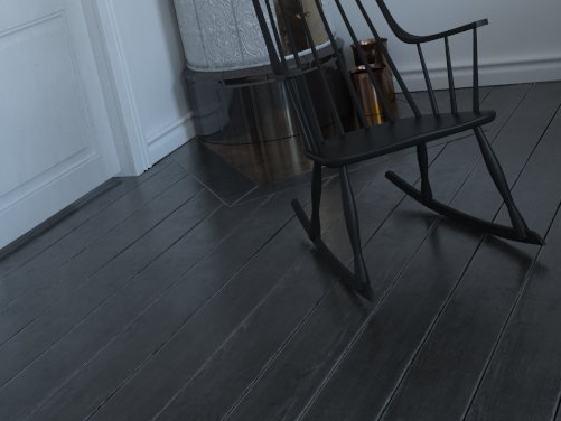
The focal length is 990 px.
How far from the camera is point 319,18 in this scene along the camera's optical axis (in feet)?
14.3

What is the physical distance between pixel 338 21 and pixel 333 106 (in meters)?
1.76

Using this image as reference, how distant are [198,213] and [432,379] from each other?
152cm

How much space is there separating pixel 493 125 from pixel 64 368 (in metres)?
2.07

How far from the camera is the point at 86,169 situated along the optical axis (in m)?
4.04

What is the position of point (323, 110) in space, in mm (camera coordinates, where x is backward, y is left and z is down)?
(-4379, -188, -446)

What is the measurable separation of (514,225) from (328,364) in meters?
0.73

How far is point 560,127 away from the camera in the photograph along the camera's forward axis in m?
3.80

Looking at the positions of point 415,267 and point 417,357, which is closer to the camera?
point 417,357

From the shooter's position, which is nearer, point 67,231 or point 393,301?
point 393,301

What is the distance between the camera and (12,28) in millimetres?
3629

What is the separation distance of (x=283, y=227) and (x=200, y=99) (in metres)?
1.29

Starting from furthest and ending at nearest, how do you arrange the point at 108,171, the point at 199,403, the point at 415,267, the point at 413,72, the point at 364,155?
the point at 413,72, the point at 108,171, the point at 415,267, the point at 364,155, the point at 199,403

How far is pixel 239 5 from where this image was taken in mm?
4166

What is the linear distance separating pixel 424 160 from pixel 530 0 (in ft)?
5.17

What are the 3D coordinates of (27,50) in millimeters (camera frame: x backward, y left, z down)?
(-3699, 973, -611)

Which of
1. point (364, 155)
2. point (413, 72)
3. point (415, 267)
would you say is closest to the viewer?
point (364, 155)

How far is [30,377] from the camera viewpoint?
2.63 meters

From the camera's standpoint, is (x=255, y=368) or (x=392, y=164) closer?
(x=255, y=368)

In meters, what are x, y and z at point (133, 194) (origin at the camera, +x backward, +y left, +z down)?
(-3.99, 0.60, -0.07)

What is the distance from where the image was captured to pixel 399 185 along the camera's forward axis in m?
3.34

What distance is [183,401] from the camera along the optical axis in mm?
2386

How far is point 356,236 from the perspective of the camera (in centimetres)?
267
